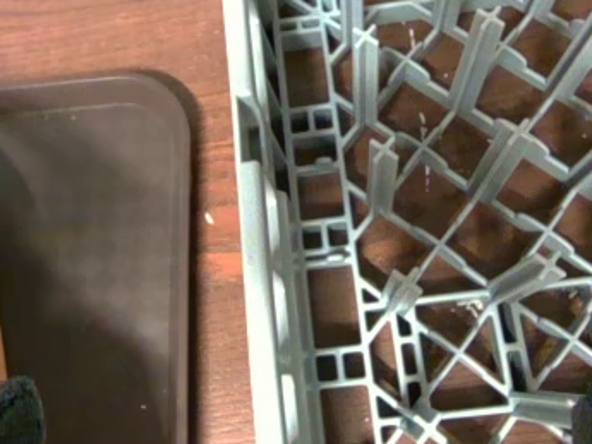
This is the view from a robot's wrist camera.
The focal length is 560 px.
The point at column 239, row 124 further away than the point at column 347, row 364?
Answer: nope
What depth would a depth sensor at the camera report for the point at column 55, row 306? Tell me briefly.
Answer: I'd estimate 31 centimeters.
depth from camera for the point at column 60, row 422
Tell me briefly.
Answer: Estimated at 30 centimeters.
